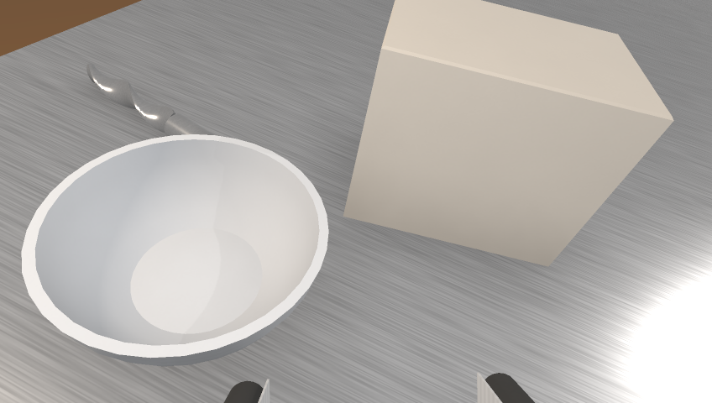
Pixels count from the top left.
Please tell me whether the box at pixel (499, 127) or the spot at pixel (219, 180) is farther from the camera.
When the box at pixel (499, 127) and the spot at pixel (219, 180) are compared by camera distance, the farther is the spot at pixel (219, 180).
What's farther from the viewpoint: the spot at pixel (322, 235) or the bowl at pixel (175, 248)?
Between the bowl at pixel (175, 248) and the spot at pixel (322, 235), the one that lies farther from the camera is the bowl at pixel (175, 248).
What is the direct line distance between the bowl at pixel (175, 248) and the spot at pixel (219, 180)?
The bowl at pixel (175, 248) and the spot at pixel (219, 180) are 3.0 centimeters apart.
What depth would a depth sensor at the camera report for the spot at pixel (415, 13)?
The image puts the spot at pixel (415, 13) at a depth of 15.2 centimeters.
Ranking the spot at pixel (638, 11) and the spot at pixel (102, 159) by distance from the camera, which comes out farther?
Looking at the spot at pixel (638, 11) and the spot at pixel (102, 159), the one further back is the spot at pixel (638, 11).
If I'm looking through this camera, how far away is the spot at pixel (7, 290)?
The spot at pixel (7, 290) appears at a camera distance of 13.8 centimeters.
